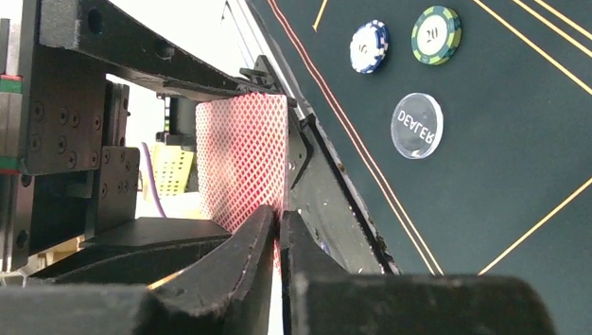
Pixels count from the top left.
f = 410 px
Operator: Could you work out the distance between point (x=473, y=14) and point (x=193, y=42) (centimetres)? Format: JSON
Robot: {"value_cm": 59.9}
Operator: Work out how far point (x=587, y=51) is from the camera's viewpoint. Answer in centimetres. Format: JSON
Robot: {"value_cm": 20.6}
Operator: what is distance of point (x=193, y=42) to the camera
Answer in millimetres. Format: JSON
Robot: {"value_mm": 761}
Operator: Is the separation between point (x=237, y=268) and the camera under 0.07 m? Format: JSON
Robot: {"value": false}
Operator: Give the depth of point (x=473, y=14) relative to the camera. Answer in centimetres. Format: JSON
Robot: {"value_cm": 26.7}
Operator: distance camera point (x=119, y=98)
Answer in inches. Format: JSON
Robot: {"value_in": 7.8}
